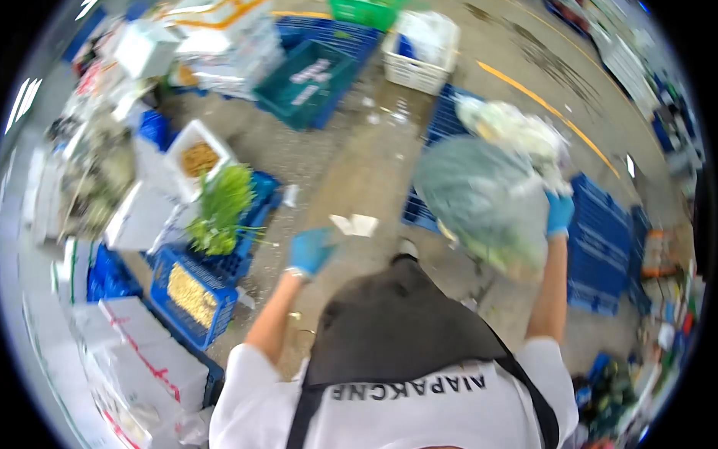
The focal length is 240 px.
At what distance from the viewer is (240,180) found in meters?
1.254

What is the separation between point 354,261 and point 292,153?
2.876ft

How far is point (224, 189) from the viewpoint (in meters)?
1.213

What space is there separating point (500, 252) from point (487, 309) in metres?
0.973

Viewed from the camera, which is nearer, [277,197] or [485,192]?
[485,192]

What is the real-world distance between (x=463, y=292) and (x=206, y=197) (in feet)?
5.732

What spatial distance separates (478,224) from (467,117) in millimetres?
1003

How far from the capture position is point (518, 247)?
56.7cm

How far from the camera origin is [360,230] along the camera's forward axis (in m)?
1.500

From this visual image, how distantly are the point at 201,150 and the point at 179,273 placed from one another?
83.3 cm

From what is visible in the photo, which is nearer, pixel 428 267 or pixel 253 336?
pixel 253 336

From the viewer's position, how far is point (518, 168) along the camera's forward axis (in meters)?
0.430

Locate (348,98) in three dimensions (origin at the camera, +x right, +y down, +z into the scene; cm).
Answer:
(-7.0, -92.4, 155.6)

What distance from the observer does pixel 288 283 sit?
0.449 metres

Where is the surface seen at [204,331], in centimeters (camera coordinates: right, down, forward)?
(-98.9, 68.9, 115.5)

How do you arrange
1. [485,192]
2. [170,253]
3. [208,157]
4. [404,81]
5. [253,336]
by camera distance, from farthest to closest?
[404,81], [208,157], [170,253], [485,192], [253,336]

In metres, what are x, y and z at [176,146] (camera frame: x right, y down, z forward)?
(-1.221, -0.525, 1.164)

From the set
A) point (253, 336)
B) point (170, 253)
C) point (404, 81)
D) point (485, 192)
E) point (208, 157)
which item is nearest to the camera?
point (253, 336)

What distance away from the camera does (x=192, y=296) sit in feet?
4.110

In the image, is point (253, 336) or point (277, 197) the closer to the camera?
point (253, 336)

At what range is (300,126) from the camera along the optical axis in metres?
1.488

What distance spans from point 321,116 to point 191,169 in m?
1.045

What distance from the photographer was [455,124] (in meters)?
1.371
